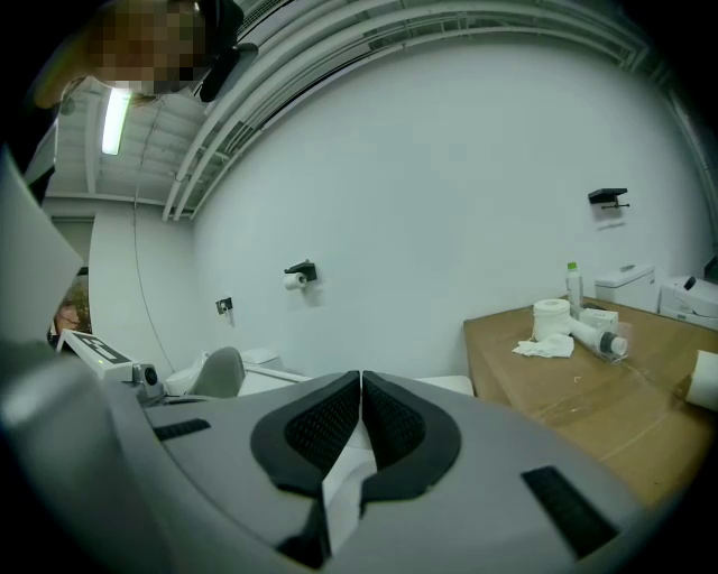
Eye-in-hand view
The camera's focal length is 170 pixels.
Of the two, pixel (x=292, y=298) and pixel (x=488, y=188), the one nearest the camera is pixel (x=488, y=188).
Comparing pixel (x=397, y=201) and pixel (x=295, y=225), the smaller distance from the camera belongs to pixel (x=397, y=201).
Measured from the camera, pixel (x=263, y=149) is 113 cm away.
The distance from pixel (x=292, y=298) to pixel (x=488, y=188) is 123 cm.
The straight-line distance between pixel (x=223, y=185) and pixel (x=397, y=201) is 201 cm.
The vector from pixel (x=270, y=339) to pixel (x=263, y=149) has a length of 164 cm.
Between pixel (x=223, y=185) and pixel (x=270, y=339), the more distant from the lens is pixel (x=223, y=185).
